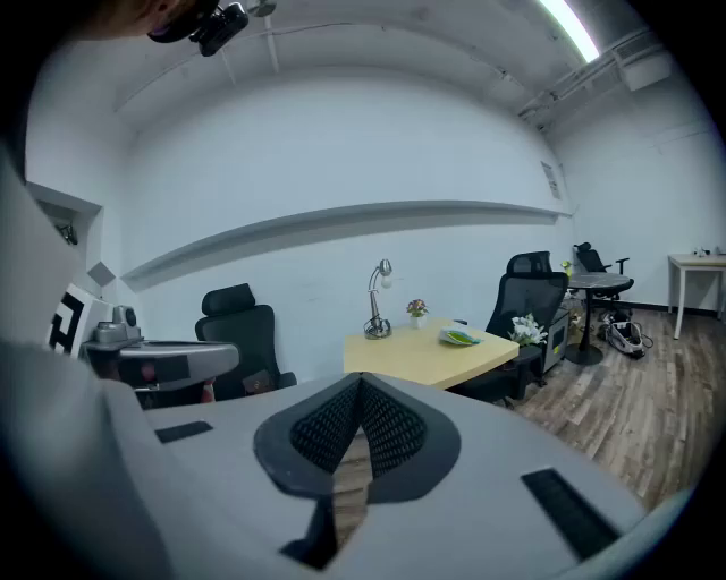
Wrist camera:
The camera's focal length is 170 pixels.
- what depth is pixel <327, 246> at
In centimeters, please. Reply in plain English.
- I'd estimate 112.4 cm.
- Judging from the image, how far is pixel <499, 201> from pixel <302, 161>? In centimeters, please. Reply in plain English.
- The distance is about 165.0 cm.
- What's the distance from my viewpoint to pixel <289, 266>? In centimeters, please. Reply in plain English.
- Close to 108.9 cm.
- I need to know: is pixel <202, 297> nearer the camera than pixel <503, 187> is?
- Yes.
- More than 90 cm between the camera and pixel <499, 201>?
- Yes.
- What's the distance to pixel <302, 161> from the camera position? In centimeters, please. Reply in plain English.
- The depth is 92.9 cm.
